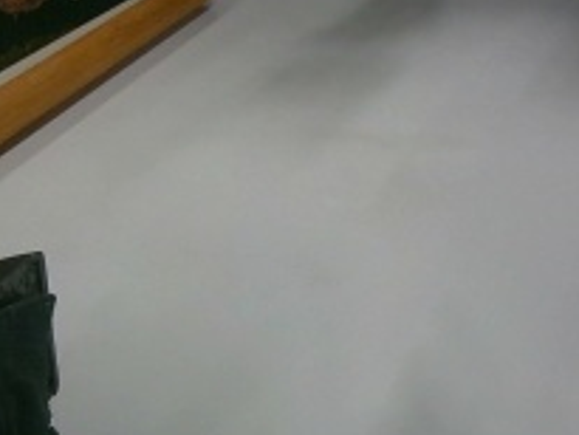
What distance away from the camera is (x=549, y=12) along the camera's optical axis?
0.340m

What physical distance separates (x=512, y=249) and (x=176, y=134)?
123mm

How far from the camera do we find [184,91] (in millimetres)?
243

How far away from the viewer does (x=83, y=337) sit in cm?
15.6

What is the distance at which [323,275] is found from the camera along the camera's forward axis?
0.597ft

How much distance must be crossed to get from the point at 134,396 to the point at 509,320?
4.26 inches

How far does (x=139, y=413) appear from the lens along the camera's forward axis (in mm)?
143

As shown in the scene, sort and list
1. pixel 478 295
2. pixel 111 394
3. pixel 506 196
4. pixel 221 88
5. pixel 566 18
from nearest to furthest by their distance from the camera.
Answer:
pixel 111 394, pixel 478 295, pixel 506 196, pixel 221 88, pixel 566 18

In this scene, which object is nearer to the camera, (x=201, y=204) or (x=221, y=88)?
(x=201, y=204)

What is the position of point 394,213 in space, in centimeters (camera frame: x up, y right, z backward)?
(0.1, 3.5, -20.6)

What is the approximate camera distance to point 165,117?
22.9cm

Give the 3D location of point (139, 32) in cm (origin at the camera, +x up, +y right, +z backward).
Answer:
(7.3, -5.9, -24.6)

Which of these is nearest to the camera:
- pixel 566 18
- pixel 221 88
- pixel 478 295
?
pixel 478 295

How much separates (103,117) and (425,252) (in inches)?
4.90

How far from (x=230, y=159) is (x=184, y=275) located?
0.056 metres

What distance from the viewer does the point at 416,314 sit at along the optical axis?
0.176 metres

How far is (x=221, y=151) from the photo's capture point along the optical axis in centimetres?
21.9

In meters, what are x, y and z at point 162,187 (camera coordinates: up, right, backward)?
(0.010, -0.042, -0.202)

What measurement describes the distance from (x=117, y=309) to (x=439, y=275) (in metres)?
0.096

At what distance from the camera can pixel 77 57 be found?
0.221 meters

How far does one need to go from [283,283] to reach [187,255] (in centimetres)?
3.0

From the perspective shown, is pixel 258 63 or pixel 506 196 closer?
pixel 506 196

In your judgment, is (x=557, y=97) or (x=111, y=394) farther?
(x=557, y=97)
